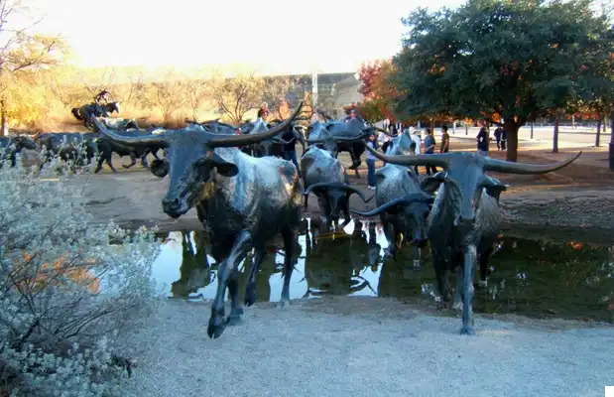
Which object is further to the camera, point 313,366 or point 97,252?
point 313,366

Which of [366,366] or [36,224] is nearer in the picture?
[36,224]

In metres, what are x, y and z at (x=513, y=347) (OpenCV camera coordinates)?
(1.95, 1.41, 5.16)

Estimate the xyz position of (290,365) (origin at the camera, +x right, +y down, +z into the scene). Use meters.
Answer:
(-0.15, 1.44, 4.71)

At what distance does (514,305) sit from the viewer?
7402mm

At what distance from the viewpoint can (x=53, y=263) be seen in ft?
12.3

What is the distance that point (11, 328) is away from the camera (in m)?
3.43

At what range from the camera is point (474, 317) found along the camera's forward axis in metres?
6.44

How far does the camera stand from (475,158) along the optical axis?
228 inches

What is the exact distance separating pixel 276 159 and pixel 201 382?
3.33m

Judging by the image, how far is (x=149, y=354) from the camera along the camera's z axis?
4293 mm

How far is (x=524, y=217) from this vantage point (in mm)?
12539

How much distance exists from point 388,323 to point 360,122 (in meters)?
14.0

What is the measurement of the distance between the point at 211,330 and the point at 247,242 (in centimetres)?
93

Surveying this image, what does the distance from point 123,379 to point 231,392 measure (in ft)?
2.84

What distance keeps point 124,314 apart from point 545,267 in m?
7.50

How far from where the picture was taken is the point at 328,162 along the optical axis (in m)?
12.2

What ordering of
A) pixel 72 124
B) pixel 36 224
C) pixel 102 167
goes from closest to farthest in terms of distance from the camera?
1. pixel 36 224
2. pixel 102 167
3. pixel 72 124

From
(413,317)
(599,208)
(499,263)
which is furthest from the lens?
(599,208)

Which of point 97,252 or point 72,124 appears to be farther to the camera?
point 72,124

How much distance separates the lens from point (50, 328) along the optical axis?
3.72 m

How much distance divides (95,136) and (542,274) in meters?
19.6

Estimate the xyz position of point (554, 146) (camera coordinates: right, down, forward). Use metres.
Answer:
(12.64, -2.65, 27.83)
